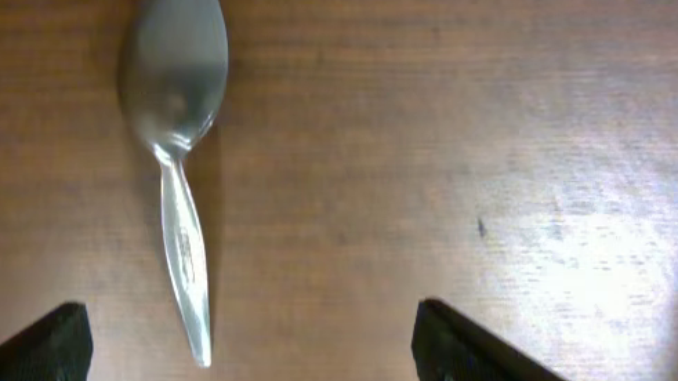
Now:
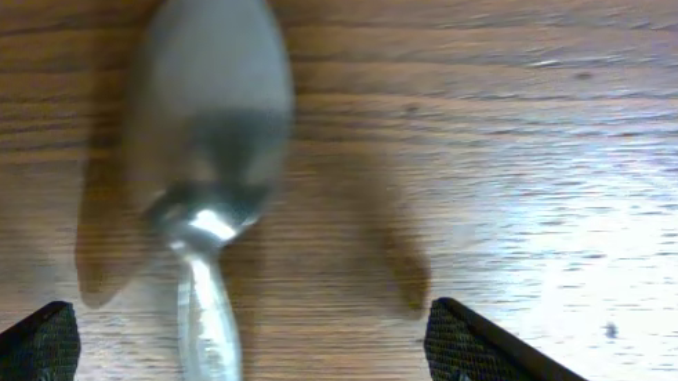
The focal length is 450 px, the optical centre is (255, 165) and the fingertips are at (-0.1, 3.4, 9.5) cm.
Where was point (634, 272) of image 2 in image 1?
[493, 185]
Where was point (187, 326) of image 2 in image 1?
[166, 214]
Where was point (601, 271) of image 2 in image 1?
[469, 183]
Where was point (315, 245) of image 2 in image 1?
[258, 161]
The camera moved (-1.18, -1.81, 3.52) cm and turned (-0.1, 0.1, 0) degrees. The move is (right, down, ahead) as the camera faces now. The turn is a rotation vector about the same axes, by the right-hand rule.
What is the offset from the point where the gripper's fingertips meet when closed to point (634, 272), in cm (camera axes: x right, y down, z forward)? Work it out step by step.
In image 1: (493, 185)
Lens distortion: small
With the camera's turn undone = (493, 185) rotated by (0.1, -0.1, 0) degrees = (492, 184)
Disparity in x = 492 − 634 = -142 px
Pixels from centre = 492 − 255 = 237 px
Depth = (focal length × move right − pixels from centre × move ahead) ÷ disparity = (450 × (-1.18) − 237 × 3.52) ÷ (-142) = (-531 − 834.24) ÷ (-142) = -1365.24 ÷ (-142) = 9.6 cm
Right of the camera = (x − centre x) × depth ÷ focal length = (634 − 255) × 9.6 ÷ 450 = 8.1 cm
Down from the camera = (y − centre y) × depth ÷ focal length = (272 − 165) × 9.6 ÷ 450 = 2.3 cm
From the fingertips = (right, down, depth) − fingertips = (8.1, 2.3, 9.6) − (-0.1, 3.4, 9.5) = (8.2, -1.1, 0.1) cm
If I closed now, would that point be between the fingertips? no
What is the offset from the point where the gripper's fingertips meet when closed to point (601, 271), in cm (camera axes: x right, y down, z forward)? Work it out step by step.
In image 1: (469, 183)
Lens distortion: small
With the camera's turn undone = (469, 183) rotated by (0.1, -0.1, 0) degrees = (468, 182)
Disparity in x = 468 − 601 = -133 px
Pixels from centre = 468 − 255 = 213 px
Depth = (focal length × move right − pixels from centre × move ahead) ÷ disparity = (450 × (-1.18) − 213 × 3.52) ÷ (-133) = (-531 − 749.76) ÷ (-133) = -1280.76 ÷ (-133) = 9.6 cm
Right of the camera = (x − centre x) × depth ÷ focal length = (601 − 255) × 9.6 ÷ 450 = 7.4 cm
Down from the camera = (y − centre y) × depth ÷ focal length = (271 − 165) × 9.6 ÷ 450 = 2.3 cm
From the fingertips = (right, down, depth) − fingertips = (7.4, 2.3, 9.6) − (-0.1, 3.4, 9.5) = (7.5, -1.1, 0.1) cm
If I closed now, would that point be between the fingertips? no
